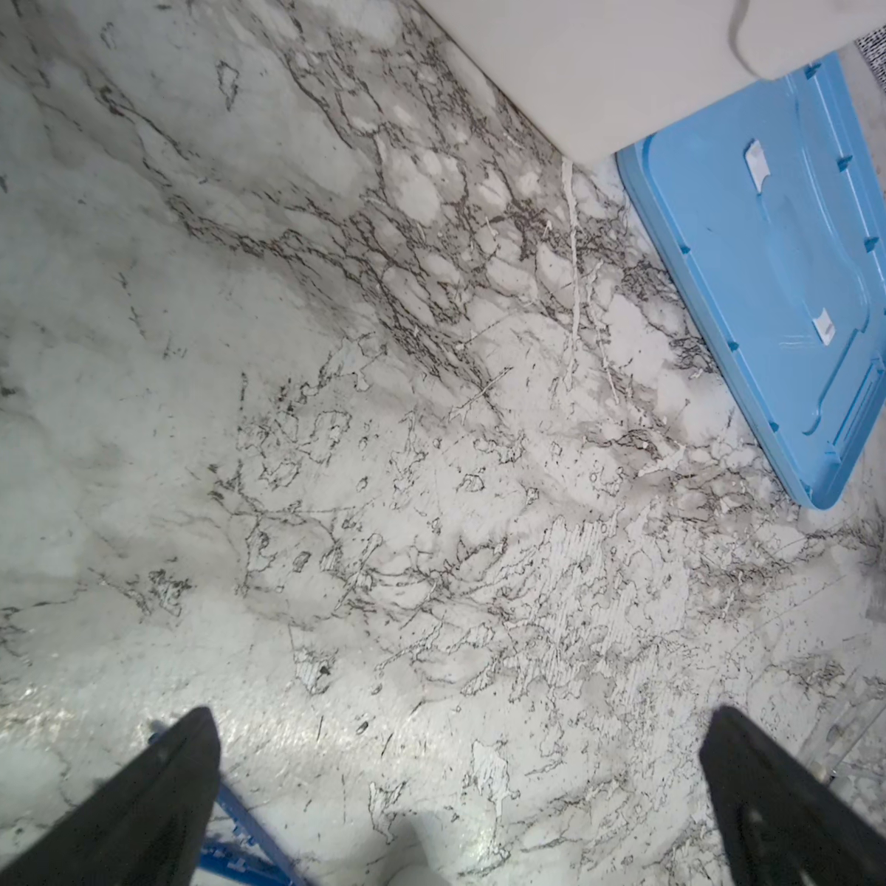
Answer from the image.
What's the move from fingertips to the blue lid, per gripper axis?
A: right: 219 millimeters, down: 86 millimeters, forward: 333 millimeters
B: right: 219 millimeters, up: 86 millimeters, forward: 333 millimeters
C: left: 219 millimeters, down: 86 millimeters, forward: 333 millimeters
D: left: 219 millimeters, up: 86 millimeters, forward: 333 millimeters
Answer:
B
